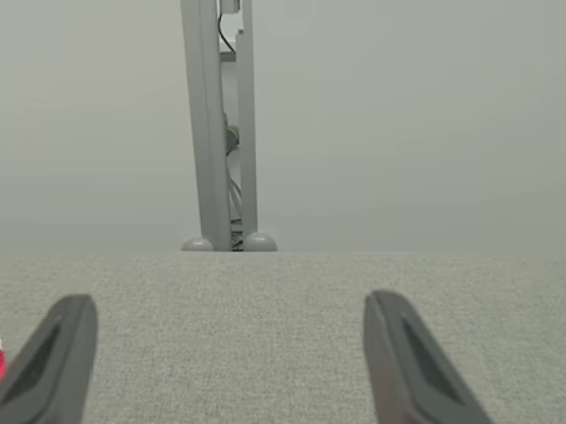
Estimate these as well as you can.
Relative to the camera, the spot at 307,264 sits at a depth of 45.4 centimeters.
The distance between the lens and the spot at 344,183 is 76.4 centimeters.
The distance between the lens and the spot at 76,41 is 69.2 centimeters.
